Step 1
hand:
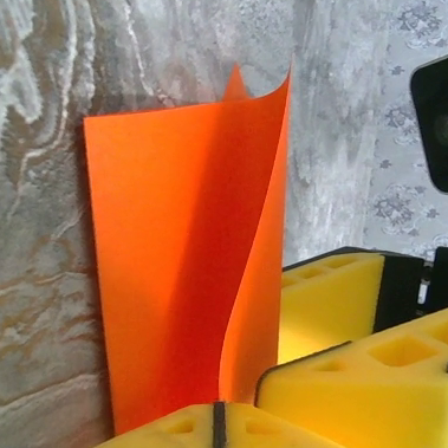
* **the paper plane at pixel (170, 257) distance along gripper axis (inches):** 0.6
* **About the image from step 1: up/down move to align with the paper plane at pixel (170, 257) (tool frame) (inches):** 1.3 up
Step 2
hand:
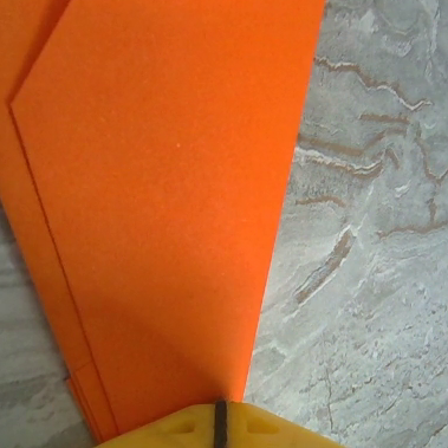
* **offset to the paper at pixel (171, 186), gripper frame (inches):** 0.3 to the left, 2.0 up and 0.0 back
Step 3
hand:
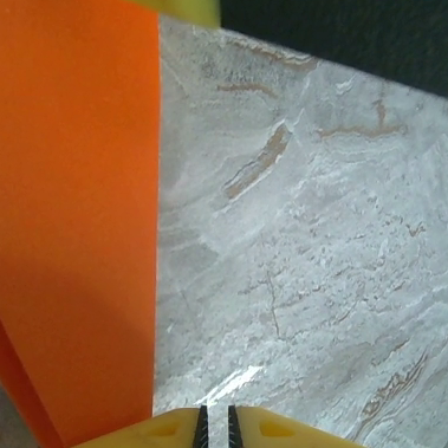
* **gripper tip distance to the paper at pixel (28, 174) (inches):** 2.4
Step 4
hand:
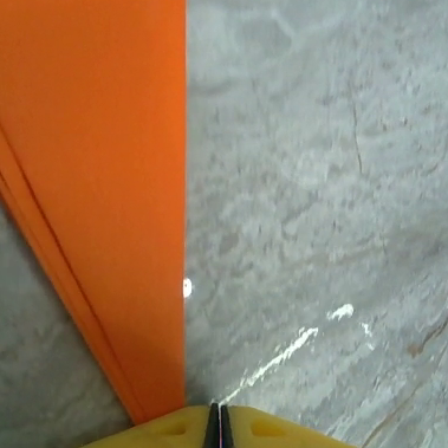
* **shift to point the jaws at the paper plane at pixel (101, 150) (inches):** 0.7 to the left and 2.2 up
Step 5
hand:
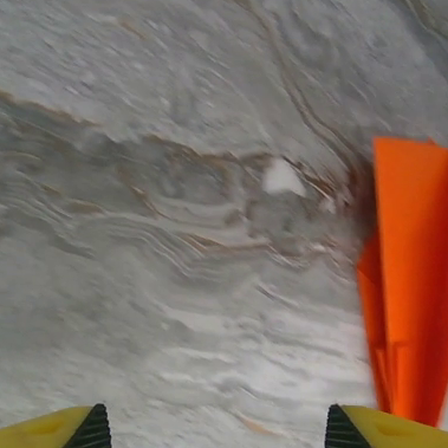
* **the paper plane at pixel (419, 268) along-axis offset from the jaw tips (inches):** 5.2
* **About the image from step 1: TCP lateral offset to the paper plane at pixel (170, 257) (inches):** 0.4 to the left
